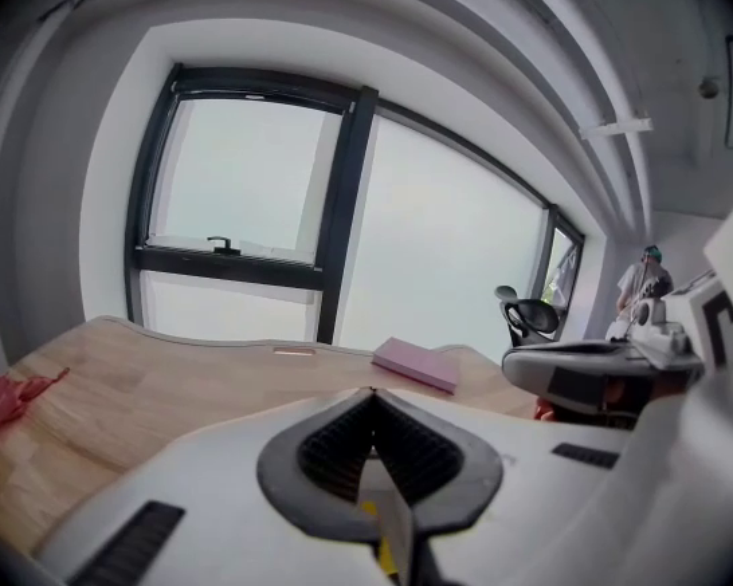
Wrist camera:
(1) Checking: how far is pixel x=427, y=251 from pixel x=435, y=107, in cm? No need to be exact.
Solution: 73 centimetres.
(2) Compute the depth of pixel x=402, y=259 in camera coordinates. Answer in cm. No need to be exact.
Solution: 103 centimetres.
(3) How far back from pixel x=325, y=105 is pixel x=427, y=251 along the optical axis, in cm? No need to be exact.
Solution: 39 centimetres.
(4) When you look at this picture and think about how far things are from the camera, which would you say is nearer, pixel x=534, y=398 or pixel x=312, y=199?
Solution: Pixel x=534, y=398.
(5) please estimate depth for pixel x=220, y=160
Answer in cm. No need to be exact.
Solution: 66 centimetres.
